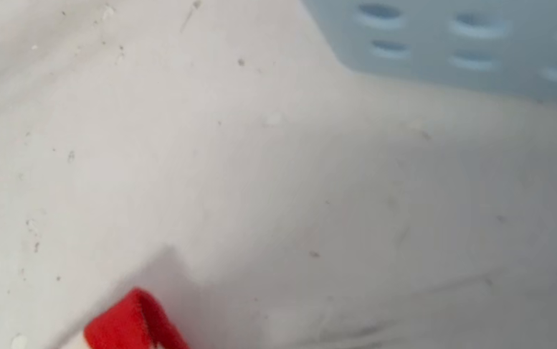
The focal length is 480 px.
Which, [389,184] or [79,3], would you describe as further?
[79,3]

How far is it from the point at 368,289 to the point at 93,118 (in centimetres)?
9.3

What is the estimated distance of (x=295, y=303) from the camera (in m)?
0.120

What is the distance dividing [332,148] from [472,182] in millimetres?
31

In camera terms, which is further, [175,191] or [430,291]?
[175,191]

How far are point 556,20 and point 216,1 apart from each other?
8.7 centimetres

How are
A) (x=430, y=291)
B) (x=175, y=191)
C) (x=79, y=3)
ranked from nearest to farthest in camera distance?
(x=430, y=291) → (x=175, y=191) → (x=79, y=3)

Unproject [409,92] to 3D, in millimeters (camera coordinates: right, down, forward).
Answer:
(29, -18, 120)

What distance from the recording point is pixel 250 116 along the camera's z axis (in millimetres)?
130

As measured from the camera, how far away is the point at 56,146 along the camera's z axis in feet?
0.483

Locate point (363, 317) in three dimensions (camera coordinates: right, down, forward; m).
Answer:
(0.018, 0.031, 0.115)

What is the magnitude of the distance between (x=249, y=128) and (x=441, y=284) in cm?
5.7

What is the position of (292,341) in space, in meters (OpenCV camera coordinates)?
(0.003, 0.038, 0.119)

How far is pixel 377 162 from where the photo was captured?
0.393 ft

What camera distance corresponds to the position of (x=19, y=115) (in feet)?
0.505

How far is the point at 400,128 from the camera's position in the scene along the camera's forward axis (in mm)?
119

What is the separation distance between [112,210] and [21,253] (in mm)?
38

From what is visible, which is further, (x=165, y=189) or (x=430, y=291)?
(x=165, y=189)

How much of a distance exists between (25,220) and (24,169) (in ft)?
0.053

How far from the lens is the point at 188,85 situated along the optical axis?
0.447 ft

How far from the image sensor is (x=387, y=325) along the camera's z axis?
0.114 metres

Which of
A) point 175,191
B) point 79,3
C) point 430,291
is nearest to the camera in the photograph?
point 430,291

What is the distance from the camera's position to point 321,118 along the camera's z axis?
0.125 m
